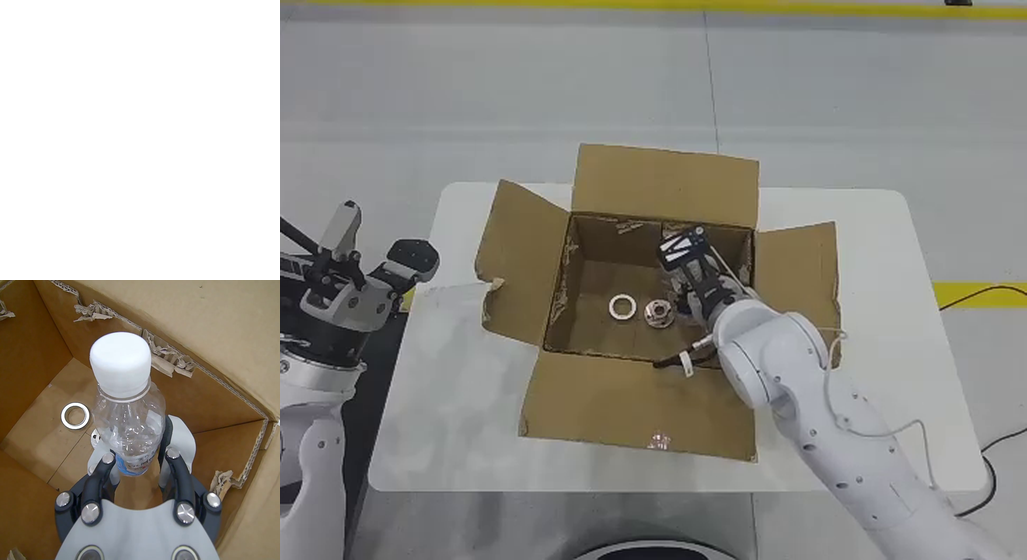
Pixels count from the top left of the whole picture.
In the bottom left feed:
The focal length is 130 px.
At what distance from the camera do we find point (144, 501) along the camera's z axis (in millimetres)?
237

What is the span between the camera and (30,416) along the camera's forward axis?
24.2 centimetres

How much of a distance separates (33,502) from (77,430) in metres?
0.12

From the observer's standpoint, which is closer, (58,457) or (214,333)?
(214,333)

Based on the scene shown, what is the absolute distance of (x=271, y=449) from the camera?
106mm

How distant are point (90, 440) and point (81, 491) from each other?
18.2 cm

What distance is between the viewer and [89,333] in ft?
0.52

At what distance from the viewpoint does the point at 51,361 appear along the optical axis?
0.22 metres

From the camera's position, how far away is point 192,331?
0.11 meters

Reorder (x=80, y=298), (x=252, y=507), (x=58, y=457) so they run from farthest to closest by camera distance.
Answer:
(x=58, y=457) → (x=80, y=298) → (x=252, y=507)

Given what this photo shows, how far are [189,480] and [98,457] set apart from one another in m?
0.06

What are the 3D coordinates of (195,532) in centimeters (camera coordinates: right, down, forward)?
(2.3, 4.7, 5.1)

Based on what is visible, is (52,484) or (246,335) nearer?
(246,335)

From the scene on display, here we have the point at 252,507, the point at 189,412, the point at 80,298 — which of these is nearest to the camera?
the point at 252,507

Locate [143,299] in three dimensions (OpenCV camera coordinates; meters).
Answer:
(0.003, -0.109, 0.112)

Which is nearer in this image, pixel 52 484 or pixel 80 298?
pixel 80 298

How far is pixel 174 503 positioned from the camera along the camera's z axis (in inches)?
2.42

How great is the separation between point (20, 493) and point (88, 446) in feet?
0.36

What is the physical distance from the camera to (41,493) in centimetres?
19.8

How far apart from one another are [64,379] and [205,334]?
0.26 meters

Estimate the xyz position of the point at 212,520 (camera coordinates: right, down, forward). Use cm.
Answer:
(3.5, 4.9, 5.9)

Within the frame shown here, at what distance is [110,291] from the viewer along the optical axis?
11.2 centimetres

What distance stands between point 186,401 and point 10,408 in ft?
0.90
